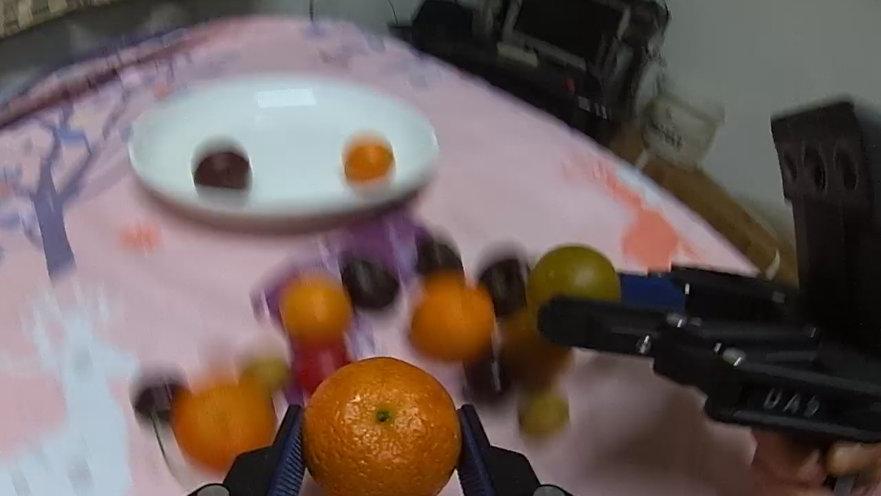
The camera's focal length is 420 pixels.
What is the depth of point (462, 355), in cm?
20.7
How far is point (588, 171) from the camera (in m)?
0.409
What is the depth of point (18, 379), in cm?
16.7
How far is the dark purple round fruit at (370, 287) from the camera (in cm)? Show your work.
Physical size ~ 2.8 cm
Edges: (370, 260), (370, 311)
Size in the image = 311 - 260 = 51 px
Distance = focal length * physical size / size in the image = 420 * 2.8 / 51 = 23.1 cm
